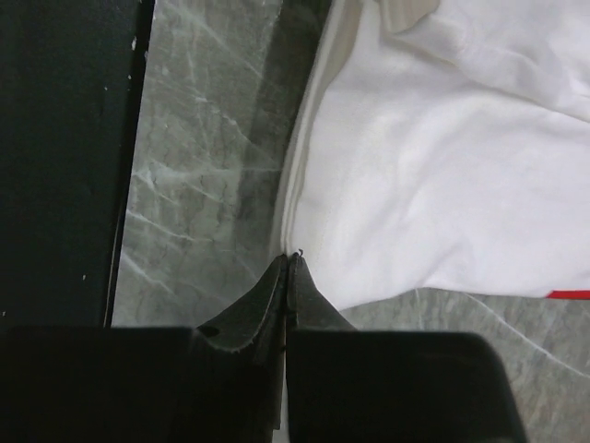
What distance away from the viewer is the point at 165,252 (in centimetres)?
17.6

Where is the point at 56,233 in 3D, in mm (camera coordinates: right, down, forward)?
(-107, 6, 156)

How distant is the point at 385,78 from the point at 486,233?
0.119 metres

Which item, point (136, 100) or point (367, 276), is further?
point (367, 276)

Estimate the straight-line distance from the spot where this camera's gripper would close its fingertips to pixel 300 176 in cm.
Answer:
5.0

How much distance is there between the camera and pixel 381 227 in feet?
0.663

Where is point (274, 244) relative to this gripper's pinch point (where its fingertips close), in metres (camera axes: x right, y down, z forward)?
(-0.009, -0.006, 0.040)

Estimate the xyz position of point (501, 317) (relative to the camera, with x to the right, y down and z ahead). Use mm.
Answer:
(147, 73, 266)

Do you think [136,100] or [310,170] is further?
[310,170]

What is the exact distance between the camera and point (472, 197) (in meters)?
0.215

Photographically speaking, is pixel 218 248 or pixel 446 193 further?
pixel 446 193

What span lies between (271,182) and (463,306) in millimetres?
165

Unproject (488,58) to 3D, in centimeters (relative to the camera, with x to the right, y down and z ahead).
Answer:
(9.4, -8.1, 18.2)

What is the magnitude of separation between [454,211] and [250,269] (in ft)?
0.408

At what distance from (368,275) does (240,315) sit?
0.435 ft

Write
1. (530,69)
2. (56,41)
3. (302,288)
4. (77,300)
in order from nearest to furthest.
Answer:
(302,288) → (56,41) → (77,300) → (530,69)

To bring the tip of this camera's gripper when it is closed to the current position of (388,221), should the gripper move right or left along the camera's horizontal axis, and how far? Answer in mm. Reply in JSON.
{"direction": "right", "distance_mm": 53}

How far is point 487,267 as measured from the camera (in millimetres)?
234

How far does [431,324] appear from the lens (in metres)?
0.246

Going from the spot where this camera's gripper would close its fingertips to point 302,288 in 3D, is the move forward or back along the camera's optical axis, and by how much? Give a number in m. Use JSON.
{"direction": "back", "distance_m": 0.043}

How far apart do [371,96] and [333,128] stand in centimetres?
2.4

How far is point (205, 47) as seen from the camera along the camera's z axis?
0.504 ft

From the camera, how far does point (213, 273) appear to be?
0.187m

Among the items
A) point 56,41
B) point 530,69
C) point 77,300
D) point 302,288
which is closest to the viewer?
point 302,288

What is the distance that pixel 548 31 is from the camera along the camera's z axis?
19.0 centimetres

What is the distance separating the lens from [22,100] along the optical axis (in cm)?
13.7

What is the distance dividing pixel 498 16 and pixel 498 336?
21.7 cm
